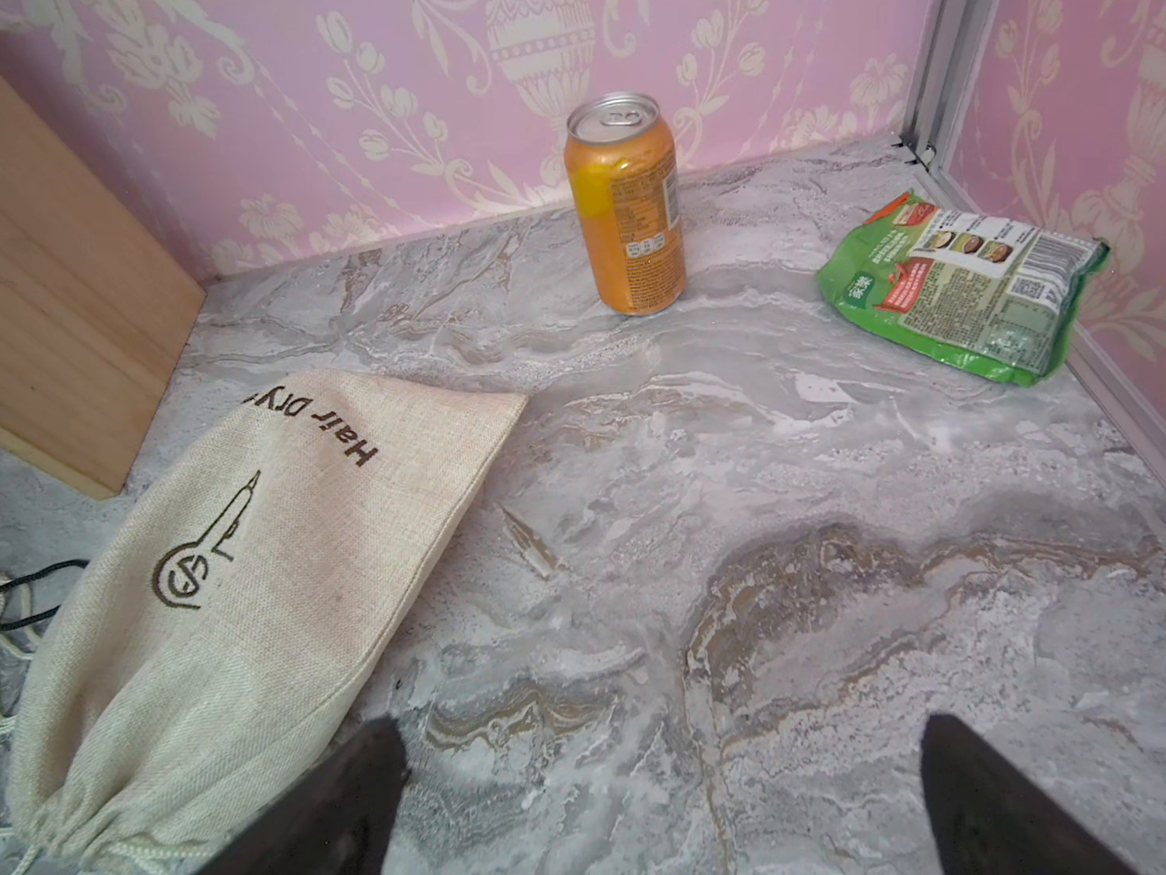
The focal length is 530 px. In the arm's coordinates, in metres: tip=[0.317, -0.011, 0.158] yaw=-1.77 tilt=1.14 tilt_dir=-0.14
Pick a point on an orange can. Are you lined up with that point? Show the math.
Orange can: at (618, 155)
Spot straight below the gripper: (702, 831)
Error right in the picture ≈ -0.026 m
Error up in the picture ≈ 0.275 m
Picture right, in the arm's axes = (cos(yaw), sin(yaw)) = (cos(-1.77), sin(-1.77)) = (-0.198, -0.980)
Picture up, in the arm's axes = (-sin(yaw), cos(yaw)) = (0.980, -0.198)
Move = error right * picture right + error up * picture up = -0.026 * (-0.198, -0.980) + 0.275 * (0.980, -0.198) = (0.275, -0.029) m
New position = tip + move = (0.317, -0.011) + (0.275, -0.029) = (0.592, -0.040) m
Distance to move = sqrt(0.275^2 + (-0.029)^2) = 0.277 m
Lined up (within 0.02 m)? 0.277 >= 0.02, so no
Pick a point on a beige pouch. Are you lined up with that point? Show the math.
Beige pouch: at (223, 626)
Spot straight below the gripper: (702, 831)
Error right in the picture ≈ -0.173 m
Error up in the picture ≈ 0.053 m
Picture right, in the arm's axes = (cos(yaw), sin(yaw)) = (cos(-1.77), sin(-1.77)) = (-0.198, -0.980)
Picture up, in the arm's axes = (-sin(yaw), cos(yaw)) = (0.980, -0.198)
Move = error right * picture right + error up * picture up = -0.173 * (-0.198, -0.980) + 0.053 * (0.980, -0.198) = (0.086, 0.159) m
New position = tip + move = (0.317, -0.011) + (0.086, 0.159) = (0.403, 0.148) m
Distance to move = sqrt(0.086^2 + 0.159^2) = 0.181 m
Lined up (within 0.02 m)? 0.181 >= 0.02, so no
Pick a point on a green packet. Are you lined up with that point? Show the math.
Green packet: at (961, 284)
Spot straight below the gripper: (702, 831)
Error right in the picture ≈ 0.171 m
Error up in the picture ≈ 0.256 m
Picture right, in the arm's axes = (cos(yaw), sin(yaw)) = (cos(-1.77), sin(-1.77)) = (-0.198, -0.980)
Picture up, in the arm's axes = (-sin(yaw), cos(yaw)) = (0.980, -0.198)
Move = error right * picture right + error up * picture up = 0.171 * (-0.198, -0.980) + 0.256 * (0.980, -0.198) = (0.217, -0.218) m
New position = tip + move = (0.317, -0.011) + (0.217, -0.218) = (0.534, -0.229) m
Distance to move = sqrt(0.217^2 + (-0.218)^2) = 0.308 m
Lined up (within 0.02 m)? 0.308 >= 0.02, so no
